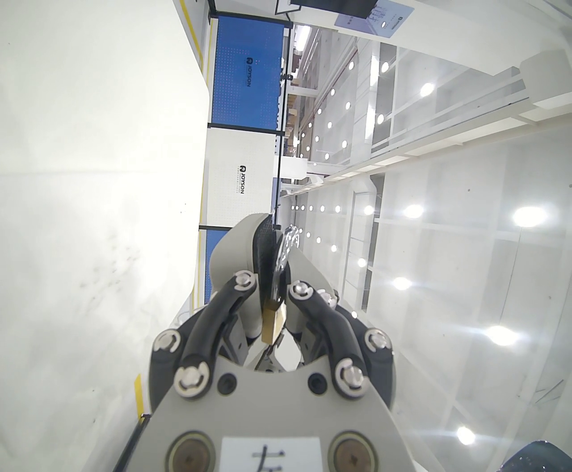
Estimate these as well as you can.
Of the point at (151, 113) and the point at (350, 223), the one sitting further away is the point at (350, 223).
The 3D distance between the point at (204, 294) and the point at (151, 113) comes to 3.33m.
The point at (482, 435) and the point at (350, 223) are 5.19m apart.
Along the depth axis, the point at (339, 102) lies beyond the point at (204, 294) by 3.22m.
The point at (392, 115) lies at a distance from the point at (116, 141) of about 6.06m.
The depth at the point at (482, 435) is 3.10m.
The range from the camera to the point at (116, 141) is 0.22m.
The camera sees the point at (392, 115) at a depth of 4.84m.
